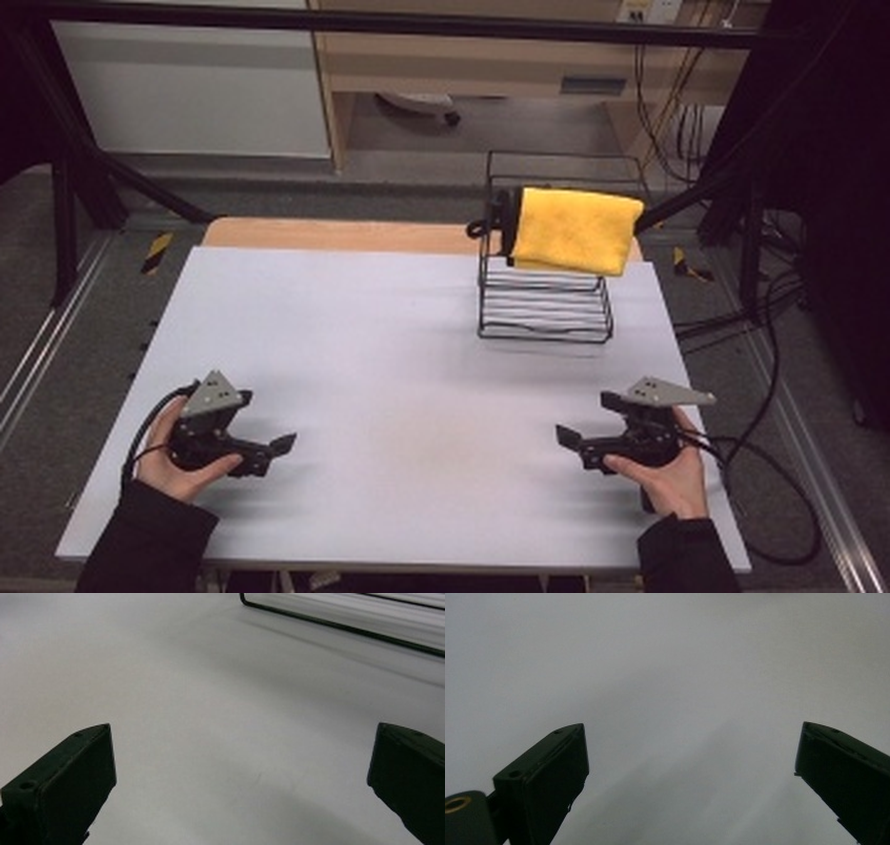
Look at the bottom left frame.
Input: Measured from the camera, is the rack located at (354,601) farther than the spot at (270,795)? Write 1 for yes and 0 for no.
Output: 1
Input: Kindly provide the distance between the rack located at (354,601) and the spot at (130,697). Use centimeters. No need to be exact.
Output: That's roughly 21cm.
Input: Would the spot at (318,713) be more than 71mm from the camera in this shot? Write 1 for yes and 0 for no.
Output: 1
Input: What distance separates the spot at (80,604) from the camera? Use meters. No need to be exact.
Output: It's roughly 0.33m from the lens.
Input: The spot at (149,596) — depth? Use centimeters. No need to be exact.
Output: The camera is 31cm from the spot at (149,596).
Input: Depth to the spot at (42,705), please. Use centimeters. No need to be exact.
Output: Looks like 22cm.
